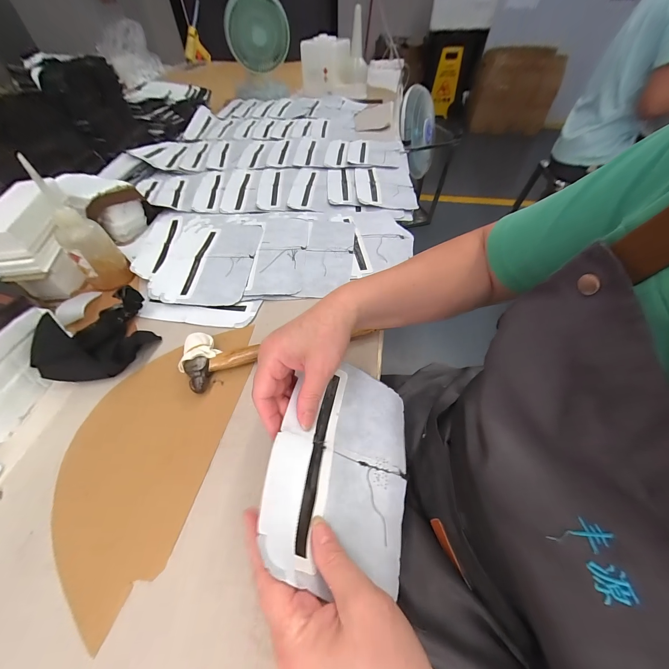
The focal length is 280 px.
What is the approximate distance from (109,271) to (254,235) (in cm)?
23.1

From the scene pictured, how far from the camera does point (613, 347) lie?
17.2 cm

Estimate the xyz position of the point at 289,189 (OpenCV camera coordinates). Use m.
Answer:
(-0.101, -0.326, 0.642)

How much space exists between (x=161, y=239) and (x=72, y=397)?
31.0 centimetres

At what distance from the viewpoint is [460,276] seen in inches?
12.14

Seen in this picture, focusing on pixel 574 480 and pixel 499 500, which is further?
pixel 499 500

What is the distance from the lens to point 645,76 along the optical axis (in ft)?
3.968

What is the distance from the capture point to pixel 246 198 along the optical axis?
612mm

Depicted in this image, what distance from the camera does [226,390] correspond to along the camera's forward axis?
0.347 meters

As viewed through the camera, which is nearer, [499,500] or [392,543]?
[499,500]

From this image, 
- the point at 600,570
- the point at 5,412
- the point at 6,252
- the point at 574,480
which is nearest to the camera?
the point at 600,570

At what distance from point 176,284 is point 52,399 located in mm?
211

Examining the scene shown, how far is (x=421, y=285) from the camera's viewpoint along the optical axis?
305mm

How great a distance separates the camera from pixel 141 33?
1.330 m

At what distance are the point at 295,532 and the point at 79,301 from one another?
467 millimetres

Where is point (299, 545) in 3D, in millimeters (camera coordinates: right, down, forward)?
(-25, 150, 202)

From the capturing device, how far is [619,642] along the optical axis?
142mm

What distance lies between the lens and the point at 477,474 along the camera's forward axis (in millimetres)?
238

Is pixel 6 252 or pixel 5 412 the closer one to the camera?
pixel 5 412

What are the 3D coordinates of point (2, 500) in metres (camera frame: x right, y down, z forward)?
(-0.325, 0.162, 0.279)

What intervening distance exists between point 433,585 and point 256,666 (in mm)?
199

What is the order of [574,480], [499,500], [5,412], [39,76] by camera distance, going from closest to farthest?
[574,480] → [499,500] → [5,412] → [39,76]

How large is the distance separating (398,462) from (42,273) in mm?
530
